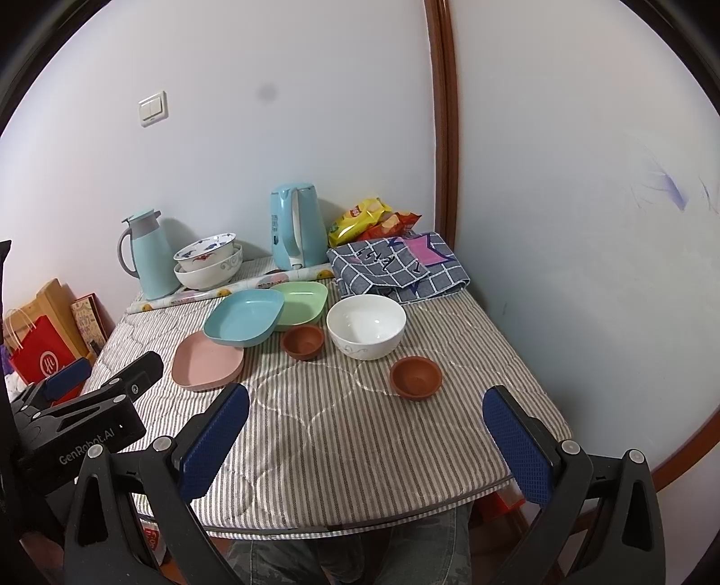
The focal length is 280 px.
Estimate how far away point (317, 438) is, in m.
0.325
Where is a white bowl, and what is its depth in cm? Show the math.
Location: (366, 326)
Opposite edges: (327, 327), (404, 327)
Apparent span = 404 - 327 = 77 px
True span ≈ 11.8 cm
Depth = focal length * true span / apparent span = 280 * 11.8 / 77 = 42.9 cm
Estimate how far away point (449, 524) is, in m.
0.292
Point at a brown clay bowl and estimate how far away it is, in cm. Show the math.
Location: (416, 378)
Opposite edges: (389, 378), (442, 378)
Apparent span = 442 - 389 = 53 px
True span ≈ 7.3 cm
Depth = focal length * true span / apparent span = 280 * 7.3 / 53 = 38.6 cm
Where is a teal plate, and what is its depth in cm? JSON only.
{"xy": [246, 317], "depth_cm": 47.5}
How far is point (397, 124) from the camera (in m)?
0.644
